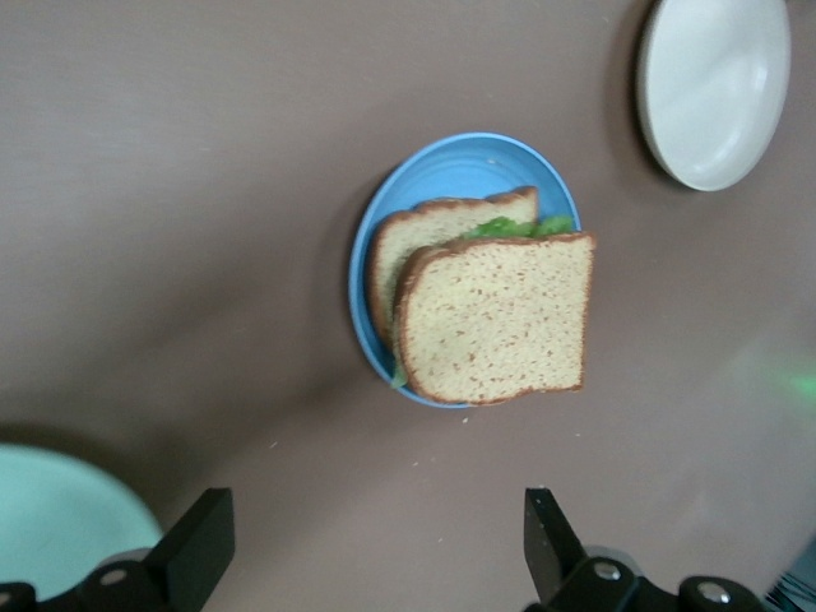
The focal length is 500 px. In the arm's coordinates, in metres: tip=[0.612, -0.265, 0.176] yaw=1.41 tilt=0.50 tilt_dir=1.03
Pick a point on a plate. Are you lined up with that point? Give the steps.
Plate: at (440, 171)
Going straight down, the gripper lands at: (268, 343)
Error right in the picture ≈ 0.127 m
Error up in the picture ≈ 0.107 m
Picture right, in the arm's axes = (cos(yaw), sin(yaw)) = (cos(1.41), sin(1.41)) = (0.160, 0.987)
Picture up, in the arm's axes = (-sin(yaw), cos(yaw)) = (-0.987, 0.160)
Move = error right × picture right + error up × picture up = 0.127 × (0.160, 0.987) + 0.107 × (-0.987, 0.160) = (-0.085, 0.142) m
Target = tip + move = (0.612, -0.265) + (-0.085, 0.142) = (0.527, -0.123) m
Distance to move = √((-0.085)² + 0.142²) = 0.165 m
Lined up (within 0.02 m)? 0.165 ≥ 0.02, so no
